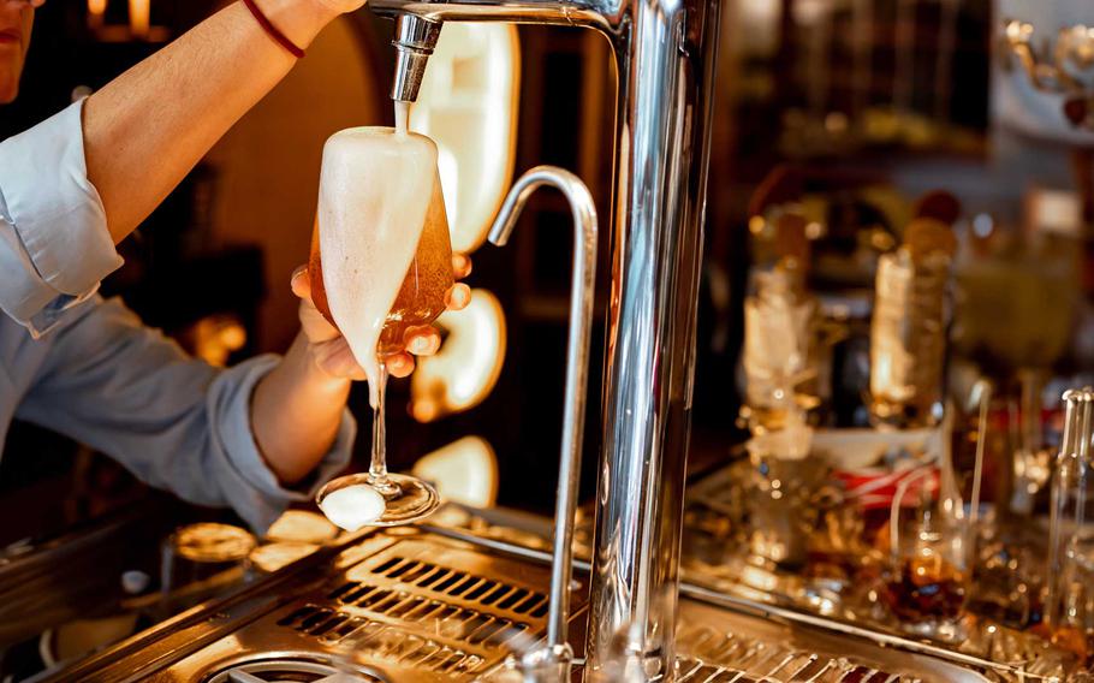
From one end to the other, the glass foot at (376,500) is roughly 6.5 cm.
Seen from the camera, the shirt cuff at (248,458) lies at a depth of 139.4 cm.
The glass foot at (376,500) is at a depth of 99.4 cm.
